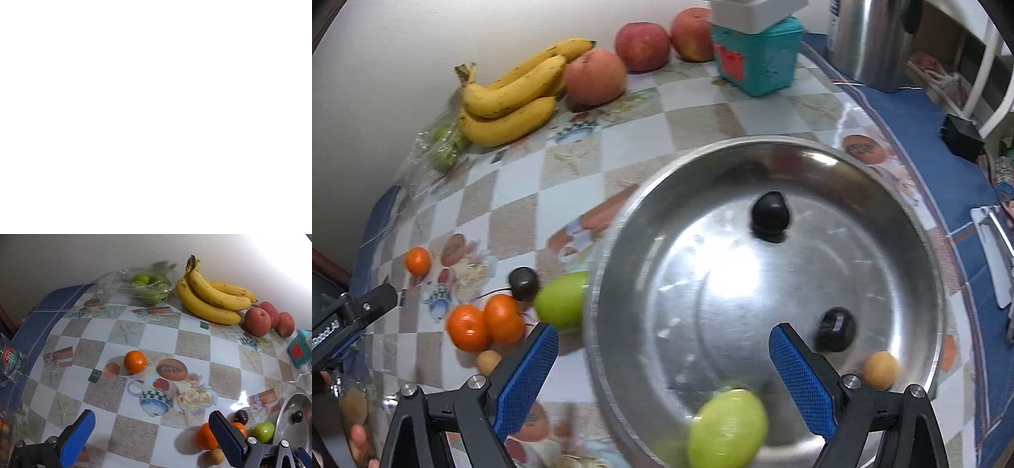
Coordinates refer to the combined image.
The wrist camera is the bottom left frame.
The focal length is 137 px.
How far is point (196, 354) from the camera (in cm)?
23.8
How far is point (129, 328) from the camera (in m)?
0.268
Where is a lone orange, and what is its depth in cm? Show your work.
Position in the image: (135, 362)
Opposite edges: (129, 352), (141, 371)
Size in the image = √((141 − 129)² + (371 − 352)²) = 22 px
Physical size ≈ 3.6 cm
Depth = focal length × physical size ÷ size in the image = 137 × 3.6 ÷ 22 = 22.4 cm
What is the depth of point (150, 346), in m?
0.250
